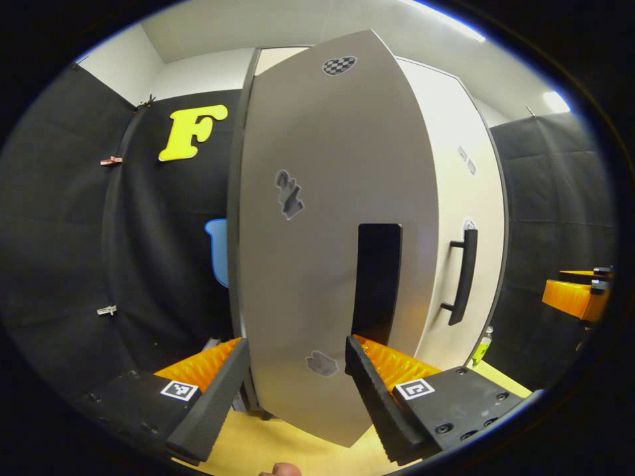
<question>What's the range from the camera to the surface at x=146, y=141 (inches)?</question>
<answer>24.4</answer>
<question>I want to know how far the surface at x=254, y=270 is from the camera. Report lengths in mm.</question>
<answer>281</answer>
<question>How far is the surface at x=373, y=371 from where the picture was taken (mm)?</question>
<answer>89</answer>
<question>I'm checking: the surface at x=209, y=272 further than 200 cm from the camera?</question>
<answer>No.</answer>
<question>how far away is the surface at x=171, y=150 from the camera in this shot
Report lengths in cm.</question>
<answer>67.1</answer>
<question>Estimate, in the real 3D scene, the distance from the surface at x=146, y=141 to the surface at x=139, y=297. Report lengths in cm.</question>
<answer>80.5</answer>
